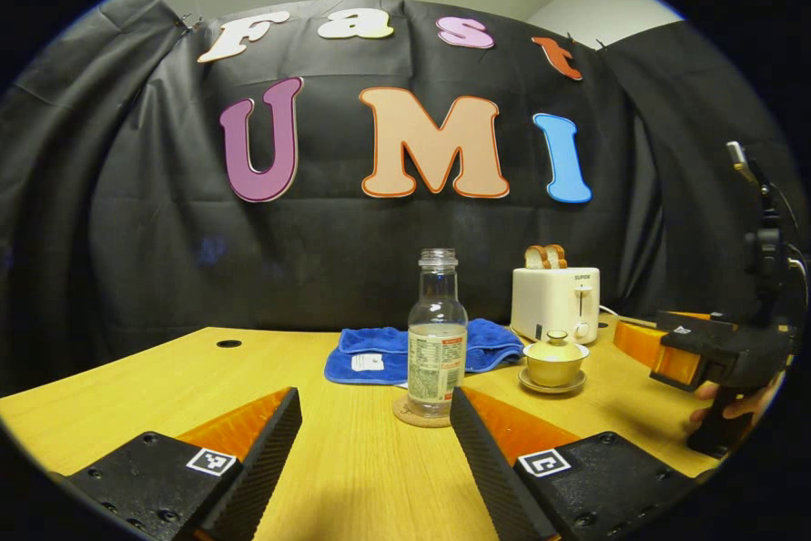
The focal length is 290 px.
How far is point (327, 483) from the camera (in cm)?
16.2
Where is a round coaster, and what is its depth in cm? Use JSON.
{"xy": [400, 408], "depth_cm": 29.2}
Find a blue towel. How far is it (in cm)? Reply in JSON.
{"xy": [368, 358], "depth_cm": 45.2}
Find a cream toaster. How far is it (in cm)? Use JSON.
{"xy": [554, 291], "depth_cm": 42.5}
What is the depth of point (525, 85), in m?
0.613
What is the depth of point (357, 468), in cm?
18.4
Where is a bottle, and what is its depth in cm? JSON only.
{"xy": [437, 321], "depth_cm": 26.2}
